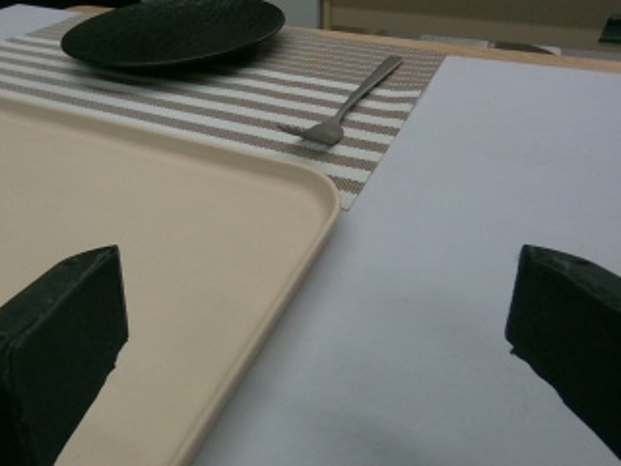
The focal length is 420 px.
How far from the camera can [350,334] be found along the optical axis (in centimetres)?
16.2

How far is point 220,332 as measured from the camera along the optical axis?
0.522 ft

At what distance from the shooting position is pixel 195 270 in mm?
183

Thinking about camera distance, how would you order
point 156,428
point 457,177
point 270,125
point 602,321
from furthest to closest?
1. point 270,125
2. point 457,177
3. point 156,428
4. point 602,321

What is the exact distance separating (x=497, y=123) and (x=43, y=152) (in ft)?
0.972

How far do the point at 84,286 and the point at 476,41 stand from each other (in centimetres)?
147.4

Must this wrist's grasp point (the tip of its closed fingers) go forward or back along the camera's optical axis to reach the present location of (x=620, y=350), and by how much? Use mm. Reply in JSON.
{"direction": "back", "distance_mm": 40}

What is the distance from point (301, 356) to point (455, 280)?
0.246ft

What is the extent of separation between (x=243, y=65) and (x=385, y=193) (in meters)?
0.213

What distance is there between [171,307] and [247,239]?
4.9 centimetres

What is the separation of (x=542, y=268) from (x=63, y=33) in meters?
0.543

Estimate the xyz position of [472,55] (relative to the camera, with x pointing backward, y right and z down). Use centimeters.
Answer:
(-39.1, 14.5, -16.0)

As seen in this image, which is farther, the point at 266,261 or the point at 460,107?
the point at 460,107

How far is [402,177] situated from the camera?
9.47 inches

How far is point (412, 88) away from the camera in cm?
32.5

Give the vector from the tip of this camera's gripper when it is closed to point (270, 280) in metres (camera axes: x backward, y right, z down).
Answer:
(-0.066, -0.017, 0.014)

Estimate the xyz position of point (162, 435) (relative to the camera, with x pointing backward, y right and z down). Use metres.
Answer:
(-0.131, -0.047, 0.065)

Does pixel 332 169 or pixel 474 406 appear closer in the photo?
pixel 474 406

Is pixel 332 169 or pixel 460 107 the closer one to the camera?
pixel 332 169

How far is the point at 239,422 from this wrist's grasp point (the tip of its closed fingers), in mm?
65

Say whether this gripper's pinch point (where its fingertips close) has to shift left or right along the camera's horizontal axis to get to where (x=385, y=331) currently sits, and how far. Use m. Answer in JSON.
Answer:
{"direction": "right", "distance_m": 0.028}

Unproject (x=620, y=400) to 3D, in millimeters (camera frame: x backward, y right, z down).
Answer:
(-74, 51, 28)

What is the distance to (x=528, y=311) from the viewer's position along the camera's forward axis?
0.302ft

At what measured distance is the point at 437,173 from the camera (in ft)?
0.796

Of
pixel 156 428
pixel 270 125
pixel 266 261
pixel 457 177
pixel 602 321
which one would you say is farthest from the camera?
pixel 270 125

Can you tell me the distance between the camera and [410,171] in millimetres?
245

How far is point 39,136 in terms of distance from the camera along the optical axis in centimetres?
27.3
